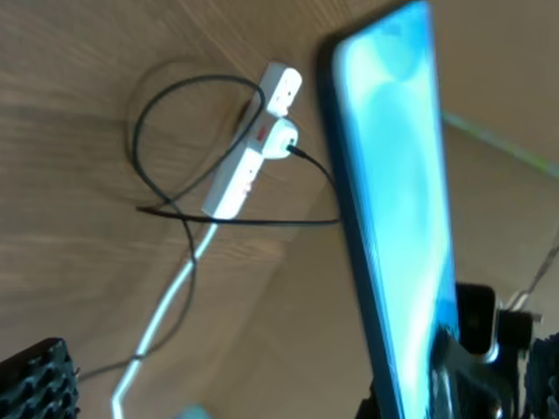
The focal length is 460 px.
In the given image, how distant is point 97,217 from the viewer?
16.53 inches

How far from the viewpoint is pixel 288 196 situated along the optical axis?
813 millimetres

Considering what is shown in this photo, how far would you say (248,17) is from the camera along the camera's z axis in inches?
17.64

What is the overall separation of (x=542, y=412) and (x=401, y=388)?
7.4 centimetres

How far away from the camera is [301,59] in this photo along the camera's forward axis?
585 millimetres

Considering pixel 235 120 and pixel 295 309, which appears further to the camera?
pixel 295 309

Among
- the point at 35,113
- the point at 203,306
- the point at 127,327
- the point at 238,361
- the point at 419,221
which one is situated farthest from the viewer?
the point at 238,361

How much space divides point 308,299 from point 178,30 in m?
0.700

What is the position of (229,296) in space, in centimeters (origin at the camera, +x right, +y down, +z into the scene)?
(-9.0, 15.9, 83.4)

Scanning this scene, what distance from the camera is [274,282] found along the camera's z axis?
999 mm

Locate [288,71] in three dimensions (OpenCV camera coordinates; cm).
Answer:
(1.1, -16.1, 52.9)

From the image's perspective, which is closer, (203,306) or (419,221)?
(419,221)

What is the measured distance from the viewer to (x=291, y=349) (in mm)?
978

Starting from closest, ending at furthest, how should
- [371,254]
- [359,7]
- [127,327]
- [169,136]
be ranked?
1. [371,254]
2. [169,136]
3. [127,327]
4. [359,7]

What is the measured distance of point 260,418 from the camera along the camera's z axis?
0.991 m

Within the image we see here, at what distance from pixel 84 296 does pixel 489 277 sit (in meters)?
0.718

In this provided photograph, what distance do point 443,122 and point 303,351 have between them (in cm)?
55.8

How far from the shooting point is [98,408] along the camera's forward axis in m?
0.627

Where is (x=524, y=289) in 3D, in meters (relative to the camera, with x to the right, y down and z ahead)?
(0.460, 0.151, 0.837)

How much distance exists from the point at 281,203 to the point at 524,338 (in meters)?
0.575

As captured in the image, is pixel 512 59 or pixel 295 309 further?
pixel 295 309

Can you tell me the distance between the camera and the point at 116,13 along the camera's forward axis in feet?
1.058

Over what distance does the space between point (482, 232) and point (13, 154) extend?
80.4cm
